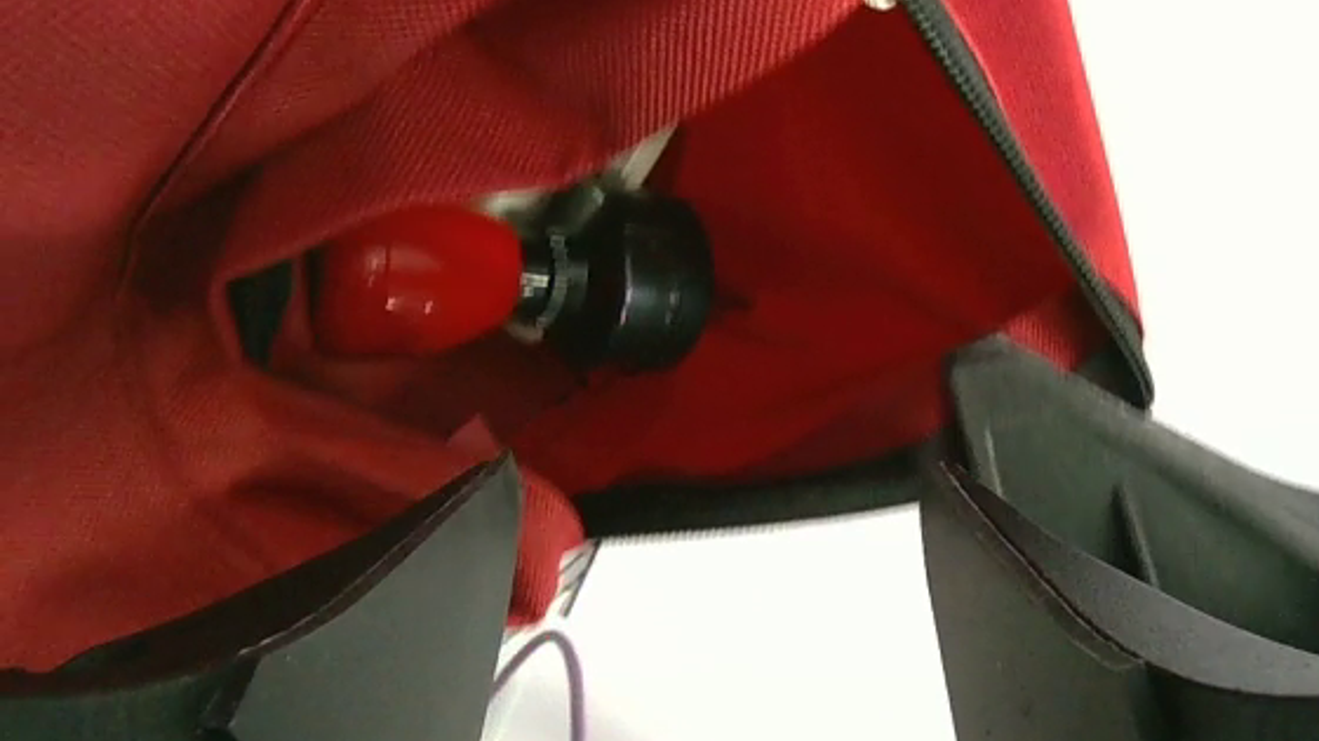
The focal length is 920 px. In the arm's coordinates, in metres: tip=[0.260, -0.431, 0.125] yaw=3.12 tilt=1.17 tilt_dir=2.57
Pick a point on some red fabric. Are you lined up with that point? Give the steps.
Red fabric: at (295, 17)
Going straight down, the gripper lands at: (368, 301)
Gap right in the picture ≈ 0.022 m (measured parallel to the ground, though from here the point appears left of the landing spot)
Gap up in the picture ≈ 0.056 m
Picture right, in the arm's axes = (cos(yaw), sin(yaw)) = (cos(3.12), sin(3.12)) = (-1.000, 0.022)
Picture up, in the arm's axes = (-sin(yaw), cos(yaw)) = (-0.022, -1.000)
Move = gap right × picture right + gap up × picture up = 0.022 × (-1.000, 0.022) + 0.056 × (-0.022, -1.000) = (-0.023, -0.056) m
Target = tip + move = (0.260, -0.431) + (-0.023, -0.056) = (0.237, -0.487) m
Length of the move = √((-0.023)² + (-0.056)²) = 0.061 m
Lined up (within 0.02 m)? 0.061 ≥ 0.02, so no
